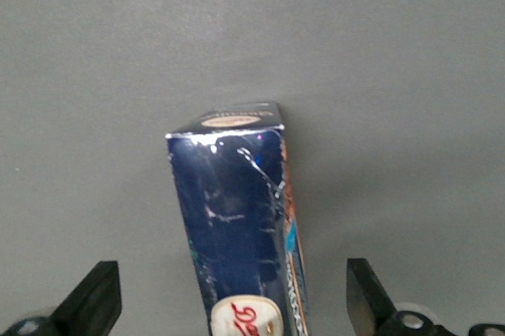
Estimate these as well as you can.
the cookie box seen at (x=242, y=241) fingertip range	3.0 cm
